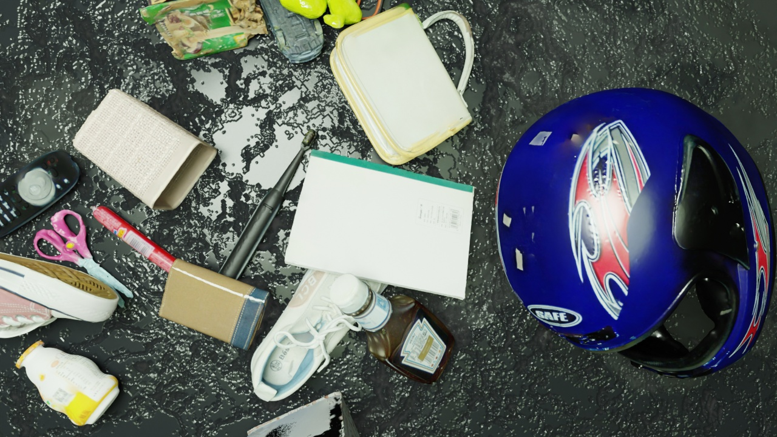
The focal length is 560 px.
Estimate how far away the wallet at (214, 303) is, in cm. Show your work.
Opposite edges: (165, 287), (261, 322)
Physical size across the line of sight ≈ 12.0 cm
Size in the image = √((261 − 165)² + (322 − 287)²) = 102 px
Depth = focal length × physical size / size in the image = 560 × 12.0 / 102 = 65.9 cm
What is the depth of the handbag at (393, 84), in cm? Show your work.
Opposite edges: (401, 4), (401, 164)
Physical size across the line of sight ≈ 19.2 cm
Size in the image = 164 − 4 = 160 px
Depth = focal length × physical size / size in the image = 560 × 19.2 / 160 = 67.2 cm
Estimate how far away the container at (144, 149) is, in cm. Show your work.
Opposite edges: (92, 111), (193, 185)
Physical size across the line of sight ≈ 14.0 cm
Size in the image = √((193 − 92)² + (185 − 111)²) = 125 px
Depth = focal length × physical size / size in the image = 560 × 14.0 / 125 = 62.7 cm
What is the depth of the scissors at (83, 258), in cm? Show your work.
Opposite edges: (33, 244), (132, 292)
Physical size across the line of sight ≈ 13.0 cm
Size in the image = √((132 − 33)² + (292 − 244)²) = 110 px
Depth = focal length × physical size / size in the image = 560 × 13.0 / 110 = 66.2 cm
